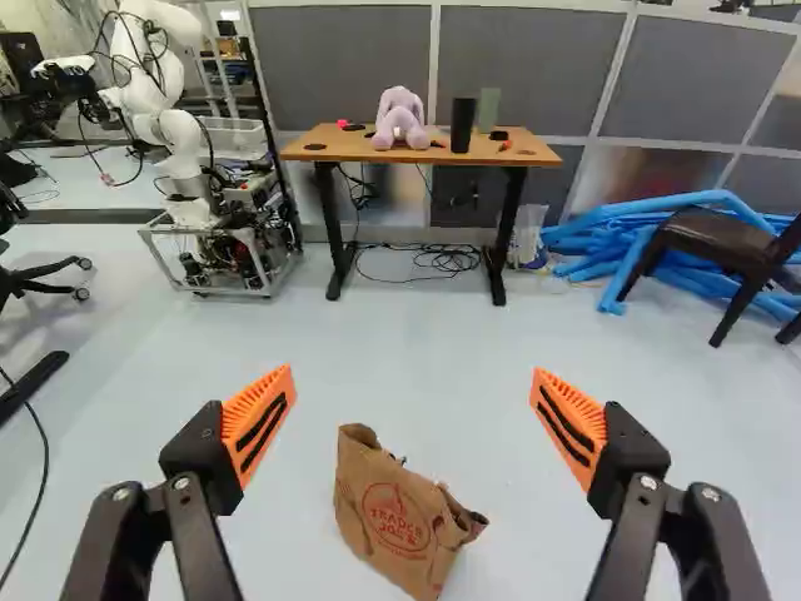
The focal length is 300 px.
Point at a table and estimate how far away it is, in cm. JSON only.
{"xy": [327, 147], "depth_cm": 121.2}
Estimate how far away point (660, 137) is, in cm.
158.3
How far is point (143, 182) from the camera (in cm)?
290.8
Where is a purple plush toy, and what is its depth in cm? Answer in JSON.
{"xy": [401, 120], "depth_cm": 113.4}
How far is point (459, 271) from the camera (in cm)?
177.2
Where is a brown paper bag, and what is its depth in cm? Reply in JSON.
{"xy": [399, 512], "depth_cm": 69.5}
